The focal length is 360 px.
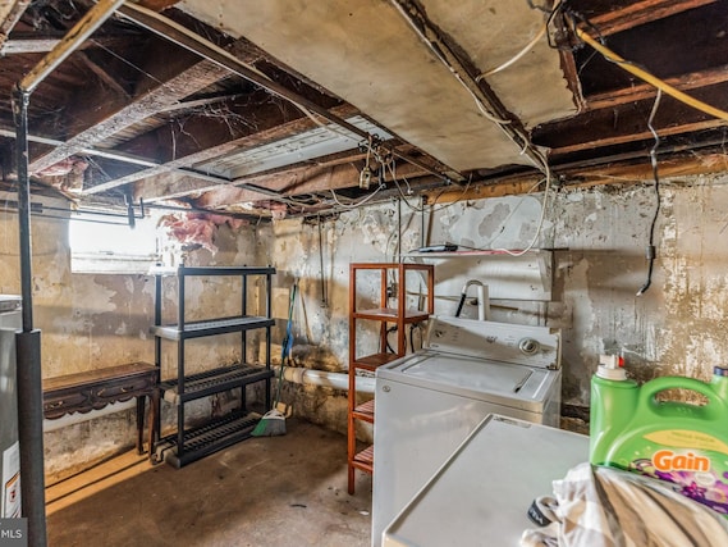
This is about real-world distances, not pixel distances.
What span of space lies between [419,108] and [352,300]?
1456mm

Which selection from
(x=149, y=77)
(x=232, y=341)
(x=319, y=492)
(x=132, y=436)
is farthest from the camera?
(x=232, y=341)

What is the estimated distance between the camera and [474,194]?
8.33 ft

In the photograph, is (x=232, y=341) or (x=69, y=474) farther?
(x=232, y=341)

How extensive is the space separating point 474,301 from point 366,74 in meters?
1.83

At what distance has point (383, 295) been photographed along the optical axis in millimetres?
2661

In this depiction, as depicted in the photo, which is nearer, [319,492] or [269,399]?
[319,492]

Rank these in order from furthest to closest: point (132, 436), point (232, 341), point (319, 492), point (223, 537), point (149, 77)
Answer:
point (232, 341) → point (132, 436) → point (319, 492) → point (223, 537) → point (149, 77)

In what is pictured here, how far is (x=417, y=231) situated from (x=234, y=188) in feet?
4.80

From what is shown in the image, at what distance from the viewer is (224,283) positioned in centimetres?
362

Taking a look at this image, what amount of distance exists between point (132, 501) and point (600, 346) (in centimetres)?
307

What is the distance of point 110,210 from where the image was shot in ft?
9.47

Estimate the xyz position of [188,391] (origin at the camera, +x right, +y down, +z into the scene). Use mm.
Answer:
(-1414, 946, 2846)

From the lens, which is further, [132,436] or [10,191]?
[132,436]

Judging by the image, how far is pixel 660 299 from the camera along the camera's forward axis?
79.4 inches

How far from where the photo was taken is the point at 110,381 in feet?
8.45

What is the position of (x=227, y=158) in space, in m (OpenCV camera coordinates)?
(-0.75, -0.63, 1.93)

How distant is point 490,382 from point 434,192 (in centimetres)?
147

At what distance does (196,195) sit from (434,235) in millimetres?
1999

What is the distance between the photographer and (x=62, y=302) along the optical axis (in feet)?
8.43

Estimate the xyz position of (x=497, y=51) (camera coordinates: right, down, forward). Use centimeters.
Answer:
(32, -53, 88)

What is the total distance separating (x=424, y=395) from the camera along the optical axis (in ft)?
5.71

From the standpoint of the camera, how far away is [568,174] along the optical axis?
7.06ft
